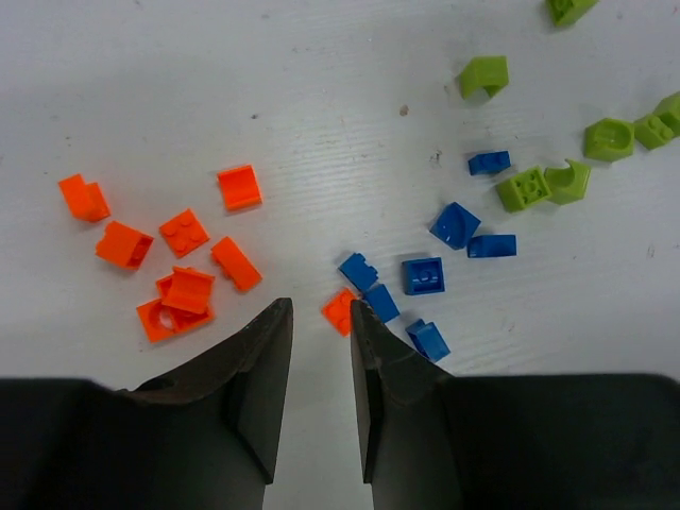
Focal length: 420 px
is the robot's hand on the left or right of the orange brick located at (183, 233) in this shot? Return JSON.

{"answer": "right"}

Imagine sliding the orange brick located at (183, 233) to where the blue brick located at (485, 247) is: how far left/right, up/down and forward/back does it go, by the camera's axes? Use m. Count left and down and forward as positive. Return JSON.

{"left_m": -0.133, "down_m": 0.006, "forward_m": 0.004}

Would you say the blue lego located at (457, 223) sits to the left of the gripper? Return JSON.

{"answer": false}

